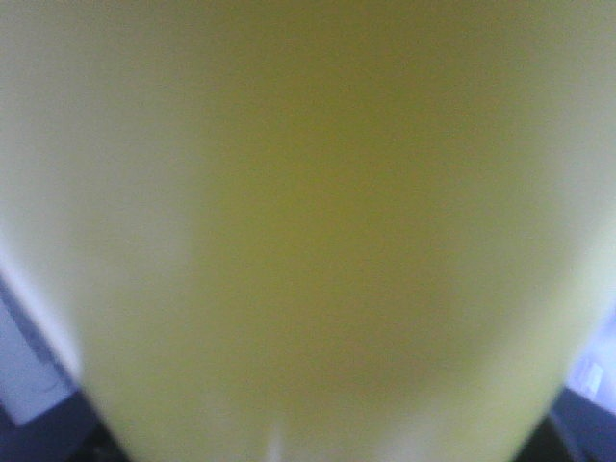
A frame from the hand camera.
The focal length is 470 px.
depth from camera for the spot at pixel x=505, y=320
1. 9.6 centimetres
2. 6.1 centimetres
1

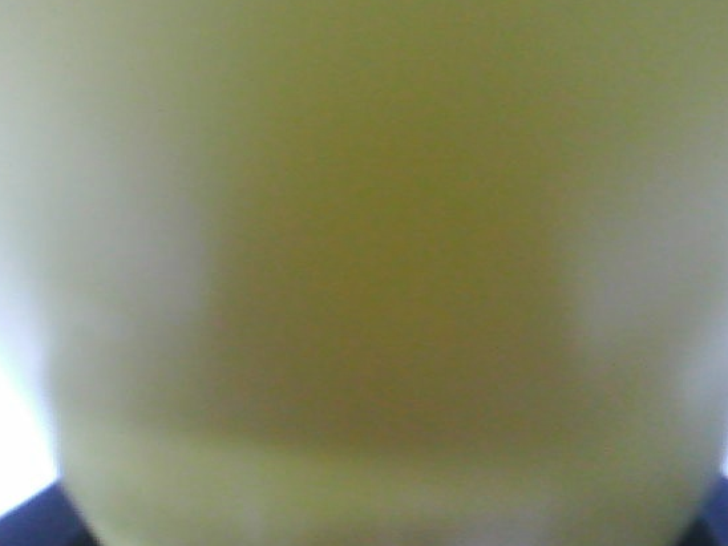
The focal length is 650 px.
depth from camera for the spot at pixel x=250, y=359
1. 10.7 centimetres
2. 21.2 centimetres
1

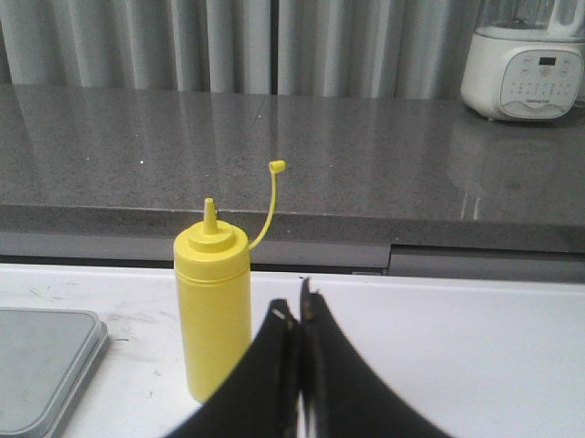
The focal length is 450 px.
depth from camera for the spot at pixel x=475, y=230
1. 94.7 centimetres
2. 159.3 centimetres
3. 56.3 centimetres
3

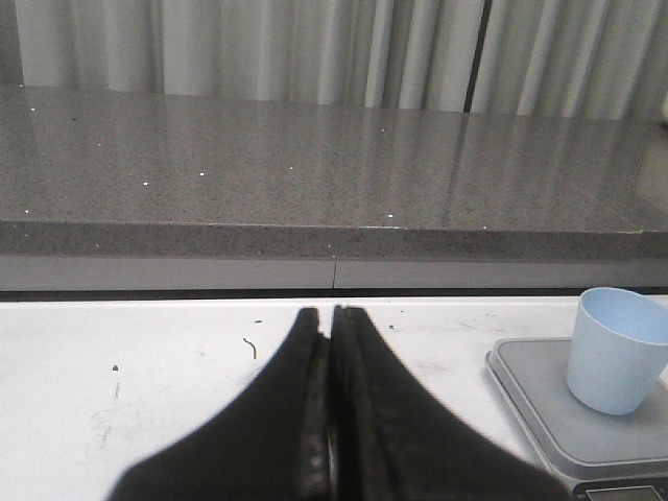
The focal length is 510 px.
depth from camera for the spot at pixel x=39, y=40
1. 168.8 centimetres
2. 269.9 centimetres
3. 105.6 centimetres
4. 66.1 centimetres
3

